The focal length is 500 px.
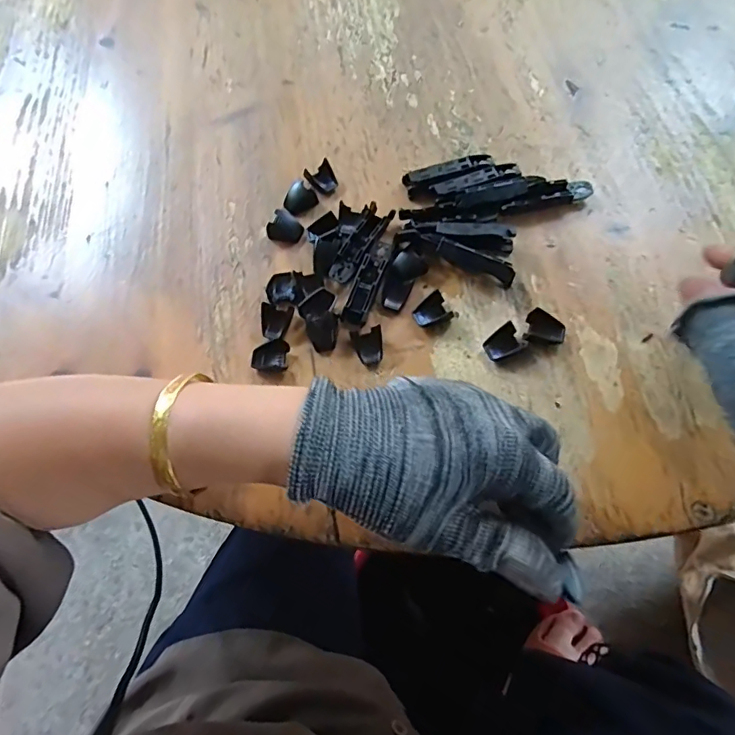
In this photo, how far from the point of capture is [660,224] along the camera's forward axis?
332 millimetres

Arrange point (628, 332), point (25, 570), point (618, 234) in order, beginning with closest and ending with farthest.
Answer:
point (25, 570)
point (628, 332)
point (618, 234)

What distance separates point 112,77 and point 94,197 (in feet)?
0.465

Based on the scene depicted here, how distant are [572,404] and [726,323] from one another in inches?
3.29

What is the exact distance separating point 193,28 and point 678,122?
422 mm

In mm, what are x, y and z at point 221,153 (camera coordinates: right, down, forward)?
(-113, -165, 386)

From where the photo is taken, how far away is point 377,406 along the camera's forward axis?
206 millimetres

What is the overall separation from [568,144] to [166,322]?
312mm

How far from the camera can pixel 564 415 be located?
281 mm

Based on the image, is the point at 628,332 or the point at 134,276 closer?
the point at 628,332

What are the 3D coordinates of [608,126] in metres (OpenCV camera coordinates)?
(0.180, -0.180, 0.373)

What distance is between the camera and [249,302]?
1.075ft

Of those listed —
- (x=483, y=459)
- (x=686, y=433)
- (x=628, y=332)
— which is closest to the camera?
(x=483, y=459)

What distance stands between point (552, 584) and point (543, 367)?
13.4cm

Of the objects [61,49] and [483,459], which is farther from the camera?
[61,49]

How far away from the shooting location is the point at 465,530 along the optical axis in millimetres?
197

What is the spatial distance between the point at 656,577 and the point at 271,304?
100.0 cm

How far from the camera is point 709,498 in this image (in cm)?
25.7

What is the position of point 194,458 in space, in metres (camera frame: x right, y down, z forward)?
(-0.073, 0.038, 0.210)

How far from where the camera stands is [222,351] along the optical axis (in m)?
0.314

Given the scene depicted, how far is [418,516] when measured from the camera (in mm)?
189

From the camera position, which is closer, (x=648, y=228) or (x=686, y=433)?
(x=686, y=433)

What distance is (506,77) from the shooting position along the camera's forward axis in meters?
0.402
